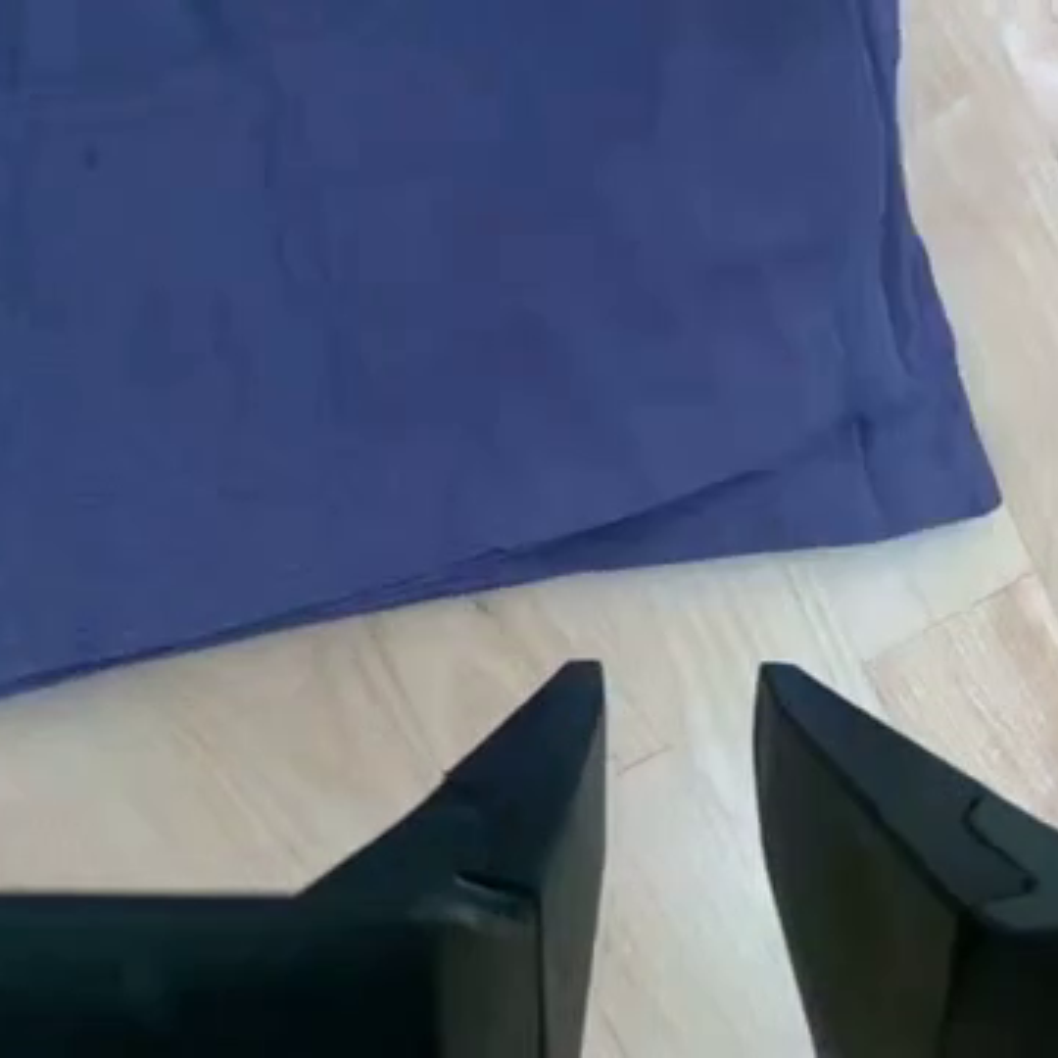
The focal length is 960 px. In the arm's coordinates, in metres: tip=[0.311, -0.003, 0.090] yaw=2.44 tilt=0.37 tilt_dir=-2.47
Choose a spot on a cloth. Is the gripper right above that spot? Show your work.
Cloth: pixel (342, 307)
Where the gripper would land: (613, 618)
Offset right in the picture ≈ -0.058 m
Offset up in the picture ≈ 0.067 m
Picture right, in the arm's axes = (cos(yaw), sin(yaw)) = (cos(2.44), sin(2.44)) = (-0.764, 0.645)
Picture up, in the arm's axes = (-sin(yaw), cos(yaw)) = (-0.645, -0.764)
Move = offset right × picture right + offset up × picture up = -0.058 × (-0.764, 0.645) + 0.067 × (-0.645, -0.764) = (0.001, -0.089) m
New position = tip + move = (0.311, -0.003) + (0.001, -0.089) = (0.312, -0.092) m
Length of the move = √(0.001² + (-0.089)²) = 0.089 m
Lined up (within 0.02 m)? 0.089 ≥ 0.02, so no
